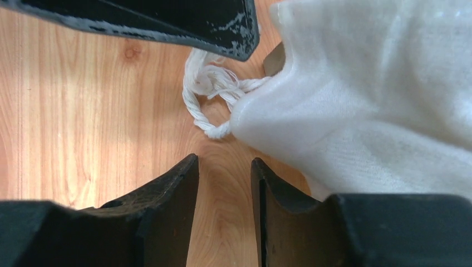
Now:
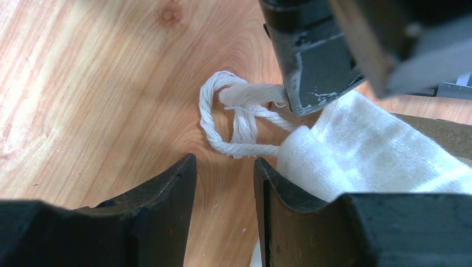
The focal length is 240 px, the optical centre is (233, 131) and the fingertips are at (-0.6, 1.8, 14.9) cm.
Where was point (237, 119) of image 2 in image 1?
[227, 102]
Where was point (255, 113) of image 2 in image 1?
[245, 88]
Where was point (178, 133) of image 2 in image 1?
[185, 139]
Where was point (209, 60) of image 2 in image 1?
[181, 68]
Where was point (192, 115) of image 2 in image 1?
[190, 118]
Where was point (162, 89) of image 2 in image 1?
[153, 110]
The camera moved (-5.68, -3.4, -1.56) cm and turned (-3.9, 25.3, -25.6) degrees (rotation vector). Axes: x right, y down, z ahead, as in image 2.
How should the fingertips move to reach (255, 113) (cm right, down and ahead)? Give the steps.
In image 1: (245, 88)
Lens distortion: small
Without the rotation = (245, 88) rotated by (3.9, -25.3, 25.6) degrees = (161, 54)
Shift in x = 161 - 255 = -94 px
Pixels from centre = 161 - 233 = -72 px
Depth = (focal length * move right - pixels from centre * move ahead) / shift = (240 * (-5.68) - (-72) * (-1.56)) / (-94) = (-1363.2 - 112.32) / (-94) = -1475.52 / (-94) = 15.7 cm
Right of the camera = (x - centre x) * depth / focal length = (255 - 233) * 15.7 / 240 = 1.4 cm
Down from the camera = (y - centre y) * depth / focal length = (113 - 131) * 15.7 / 240 = -1.2 cm
From the fingertips = (right, down, depth) - fingertips = (1.4, -1.2, 15.7) - (-0.6, 1.8, 14.9) = (2.0, -3.0, 0.8) cm
Would closing now pinch that exact spot? no
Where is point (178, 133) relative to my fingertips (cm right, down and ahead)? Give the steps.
In image 1: (185, 139)
Lens distortion: small
Without the rotation = (185, 139) rotated by (3.9, -25.3, 25.6) degrees = (64, 69)
Shift in x = 64 - 178 = -114 px
Pixels from centre = 64 - 233 = -169 px
Depth = (focal length * move right - pixels from centre * move ahead) / shift = (240 * (-5.68) - (-169) * (-1.56)) / (-114) = (-1363.2 - 263.64) / (-114) = -1626.84 / (-114) = 14.3 cm
Right of the camera = (x - centre x) * depth / focal length = (178 - 233) * 14.3 / 240 = -3.3 cm
Down from the camera = (y - centre y) * depth / focal length = (133 - 131) * 14.3 / 240 = 0.1 cm
From the fingertips = (right, down, depth) - fingertips = (-3.3, 0.1, 14.3) - (-0.6, 1.8, 14.9) = (-2.7, -1.7, -0.6) cm
Would closing now pinch that exact spot? maybe
